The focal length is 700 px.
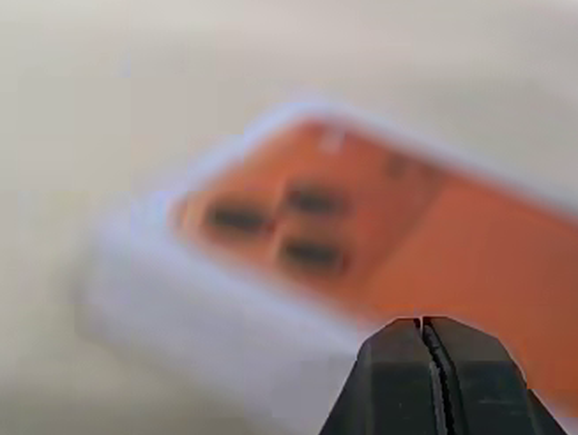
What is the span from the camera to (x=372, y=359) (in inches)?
2.99

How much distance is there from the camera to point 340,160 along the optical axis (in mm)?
165

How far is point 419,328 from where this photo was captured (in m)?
0.09

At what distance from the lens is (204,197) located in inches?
5.87

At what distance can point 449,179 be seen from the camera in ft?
0.54

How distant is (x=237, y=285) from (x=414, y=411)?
2.65 inches

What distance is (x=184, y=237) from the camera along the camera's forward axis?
0.14 metres

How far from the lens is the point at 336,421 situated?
0.07 metres

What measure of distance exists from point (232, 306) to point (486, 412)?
2.79 inches

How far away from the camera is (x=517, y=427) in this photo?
64mm

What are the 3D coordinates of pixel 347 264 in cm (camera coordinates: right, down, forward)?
(1.2, 0.9, 13.6)

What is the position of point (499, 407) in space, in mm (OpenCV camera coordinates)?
(21, 19, 66)

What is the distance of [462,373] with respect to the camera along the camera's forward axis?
2.79 inches

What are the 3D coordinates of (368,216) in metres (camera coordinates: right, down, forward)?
(0.017, 0.000, 0.149)

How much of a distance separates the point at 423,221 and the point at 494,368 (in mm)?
81
